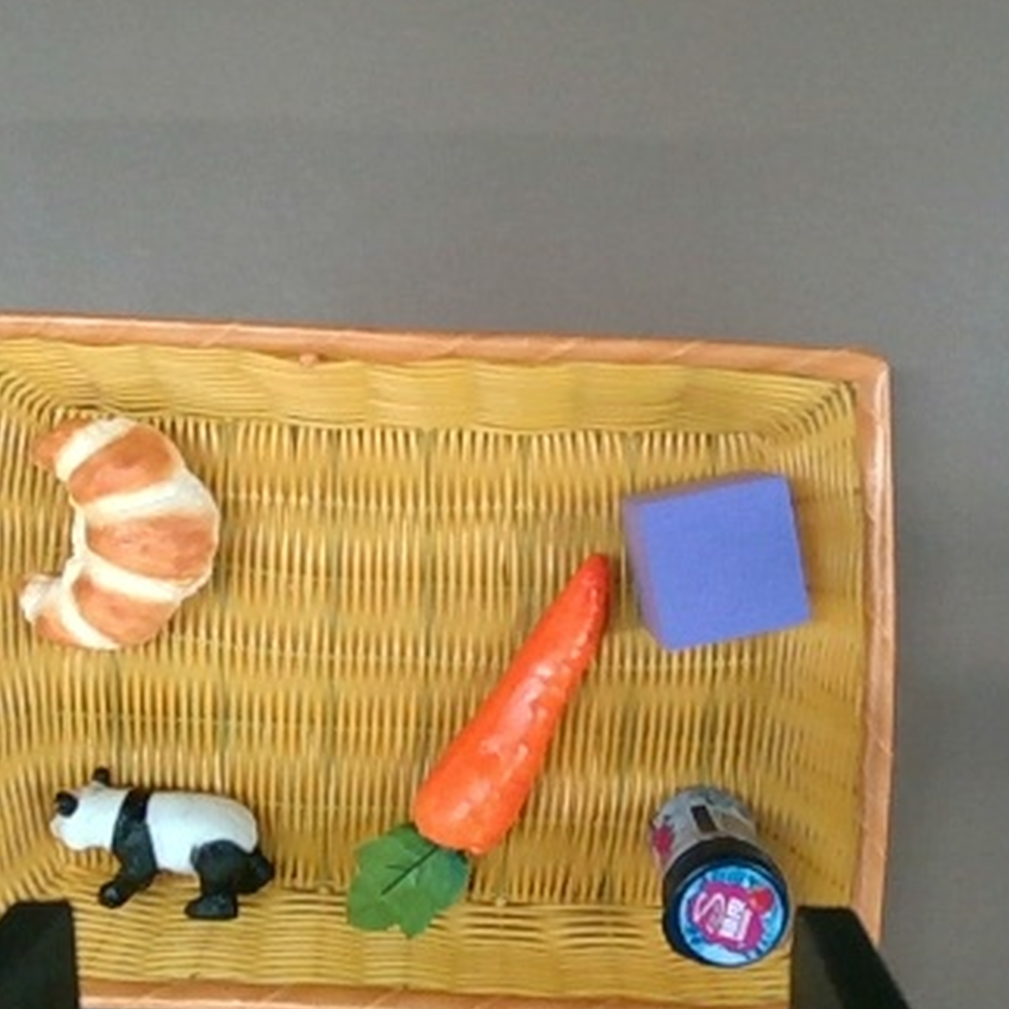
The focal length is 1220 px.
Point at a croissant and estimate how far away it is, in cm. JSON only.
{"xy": [142, 535], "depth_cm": 49.0}
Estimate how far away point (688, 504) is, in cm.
47.8
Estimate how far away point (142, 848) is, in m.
0.52
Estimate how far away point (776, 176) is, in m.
0.54
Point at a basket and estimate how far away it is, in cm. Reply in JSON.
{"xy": [413, 488], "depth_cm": 54.1}
